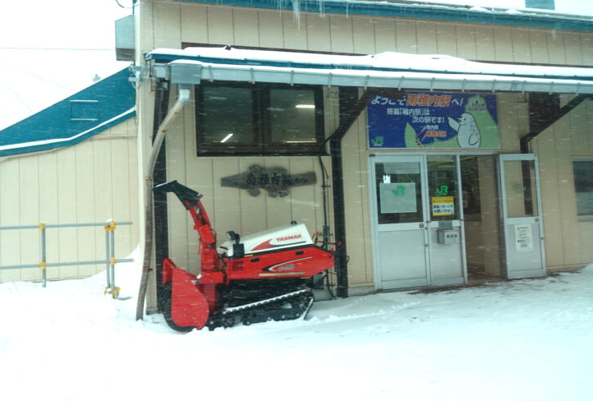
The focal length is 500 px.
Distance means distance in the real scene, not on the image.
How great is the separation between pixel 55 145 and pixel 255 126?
16.5 ft

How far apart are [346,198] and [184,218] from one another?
2413 millimetres

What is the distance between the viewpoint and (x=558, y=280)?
8.13 metres

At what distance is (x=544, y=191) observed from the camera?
869cm

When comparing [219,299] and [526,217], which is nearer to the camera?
[219,299]

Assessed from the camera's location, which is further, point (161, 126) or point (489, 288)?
point (489, 288)

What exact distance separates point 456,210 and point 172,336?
4.97 metres

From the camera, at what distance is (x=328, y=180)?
24.3ft

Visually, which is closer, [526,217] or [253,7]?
[253,7]

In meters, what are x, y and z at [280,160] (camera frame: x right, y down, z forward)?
(-0.23, -0.57, 7.16)

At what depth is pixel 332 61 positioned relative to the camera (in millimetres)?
6076

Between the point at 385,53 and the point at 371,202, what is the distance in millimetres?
2199

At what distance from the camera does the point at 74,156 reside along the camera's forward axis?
9974mm

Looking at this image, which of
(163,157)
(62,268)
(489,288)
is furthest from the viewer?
(62,268)

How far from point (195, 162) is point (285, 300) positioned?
2.23 m

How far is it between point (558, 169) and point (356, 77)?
4.99 metres

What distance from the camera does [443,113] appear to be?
26.7ft

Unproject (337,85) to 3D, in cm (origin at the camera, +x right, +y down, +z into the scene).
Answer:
(48, -134, 579)

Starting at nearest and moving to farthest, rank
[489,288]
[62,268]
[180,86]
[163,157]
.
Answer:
1. [180,86]
2. [163,157]
3. [489,288]
4. [62,268]

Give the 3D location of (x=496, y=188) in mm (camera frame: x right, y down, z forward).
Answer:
(3370, -203, 8545)

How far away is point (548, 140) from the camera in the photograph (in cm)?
883

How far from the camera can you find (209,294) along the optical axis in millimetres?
5867

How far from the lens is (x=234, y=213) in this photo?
22.6 ft
